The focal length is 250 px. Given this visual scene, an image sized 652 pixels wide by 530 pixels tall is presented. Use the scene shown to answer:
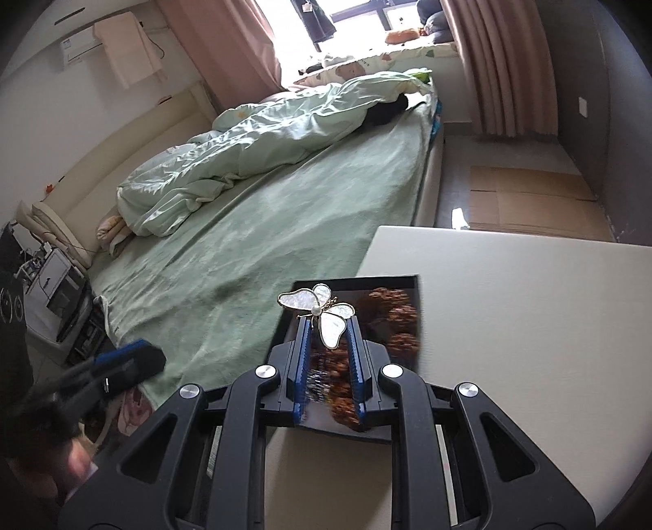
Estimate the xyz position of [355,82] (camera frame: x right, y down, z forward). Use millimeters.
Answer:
(91, -562, 638)

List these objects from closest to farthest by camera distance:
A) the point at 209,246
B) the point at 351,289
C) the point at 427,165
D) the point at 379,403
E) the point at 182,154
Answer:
the point at 379,403 < the point at 351,289 < the point at 209,246 < the point at 427,165 < the point at 182,154

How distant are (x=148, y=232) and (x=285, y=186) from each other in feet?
2.150

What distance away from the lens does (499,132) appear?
108.6cm

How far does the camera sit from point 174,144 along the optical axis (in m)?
1.728

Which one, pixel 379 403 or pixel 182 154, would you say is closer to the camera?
pixel 379 403

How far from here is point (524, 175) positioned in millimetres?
885

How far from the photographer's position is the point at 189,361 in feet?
0.889

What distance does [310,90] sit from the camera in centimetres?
104.4

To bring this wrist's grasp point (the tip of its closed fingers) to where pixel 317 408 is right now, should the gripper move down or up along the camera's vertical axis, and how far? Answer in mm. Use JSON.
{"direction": "down", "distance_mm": 80}

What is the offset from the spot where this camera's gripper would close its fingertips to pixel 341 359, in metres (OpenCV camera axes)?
(0.009, 0.032, 0.035)

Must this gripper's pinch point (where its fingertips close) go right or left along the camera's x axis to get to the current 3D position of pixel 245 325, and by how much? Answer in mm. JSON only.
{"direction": "left", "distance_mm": 99}

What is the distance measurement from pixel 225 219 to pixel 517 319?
556mm

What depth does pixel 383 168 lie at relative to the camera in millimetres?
437

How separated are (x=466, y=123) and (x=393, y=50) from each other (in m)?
0.672

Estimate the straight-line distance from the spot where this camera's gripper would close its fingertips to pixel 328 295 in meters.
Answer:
0.020

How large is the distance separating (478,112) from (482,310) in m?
1.494

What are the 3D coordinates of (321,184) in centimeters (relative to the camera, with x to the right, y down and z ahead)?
(-1.0, -14.8, 46.8)

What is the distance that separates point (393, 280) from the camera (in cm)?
17.7

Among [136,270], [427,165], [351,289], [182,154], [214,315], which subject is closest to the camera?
[351,289]

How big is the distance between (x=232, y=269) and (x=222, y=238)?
0.406 feet

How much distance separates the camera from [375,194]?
380mm

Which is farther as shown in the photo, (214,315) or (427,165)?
(427,165)

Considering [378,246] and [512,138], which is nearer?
[378,246]

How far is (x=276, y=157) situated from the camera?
62.7cm

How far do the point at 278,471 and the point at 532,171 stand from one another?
144.2cm

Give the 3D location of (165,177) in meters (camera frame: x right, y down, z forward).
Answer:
(-0.747, -0.388, 0.942)
